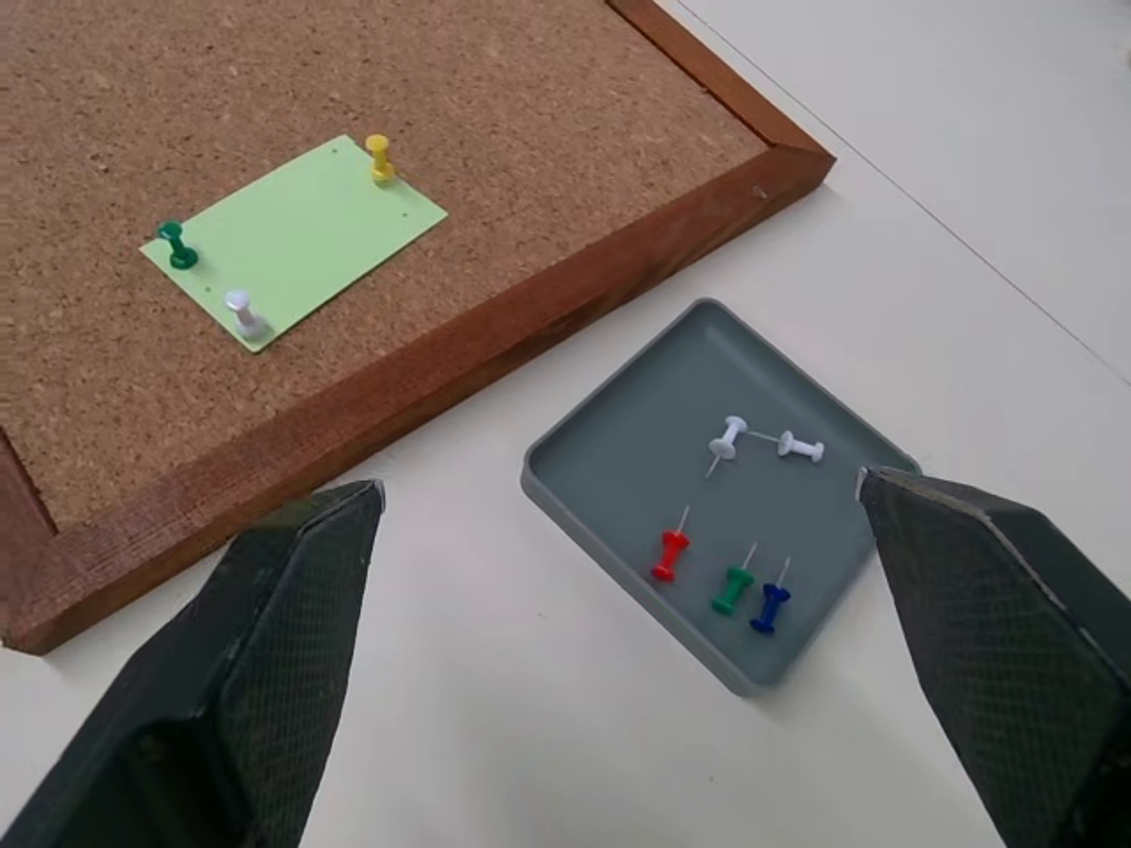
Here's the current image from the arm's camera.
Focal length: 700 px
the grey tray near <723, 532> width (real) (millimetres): 91
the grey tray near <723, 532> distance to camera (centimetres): 20
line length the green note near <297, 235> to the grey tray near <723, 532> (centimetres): 16
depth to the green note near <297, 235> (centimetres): 21
